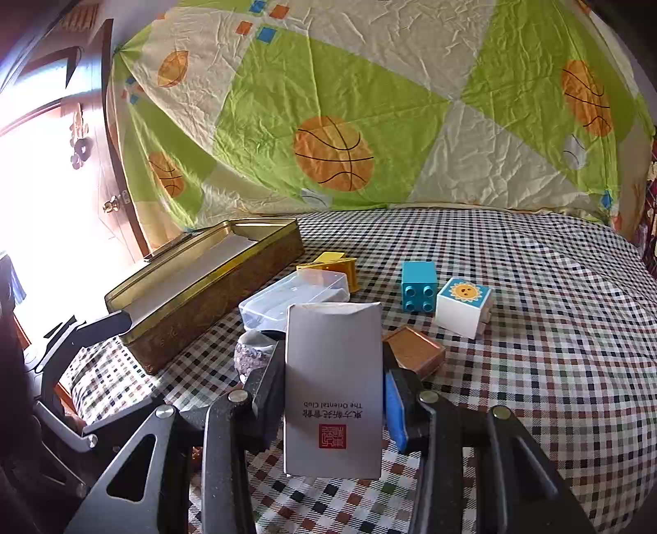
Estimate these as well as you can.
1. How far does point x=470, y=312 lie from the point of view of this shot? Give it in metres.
I'd estimate 0.166 metres.
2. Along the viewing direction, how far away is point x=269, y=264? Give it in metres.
About 0.320 metres.
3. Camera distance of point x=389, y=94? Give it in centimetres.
It's roughly 34.0 centimetres from the lens.
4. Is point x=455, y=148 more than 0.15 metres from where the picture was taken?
yes
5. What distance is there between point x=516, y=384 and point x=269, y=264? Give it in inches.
That's roughly 11.7 inches.
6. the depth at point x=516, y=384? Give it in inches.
About 5.0 inches from the camera.
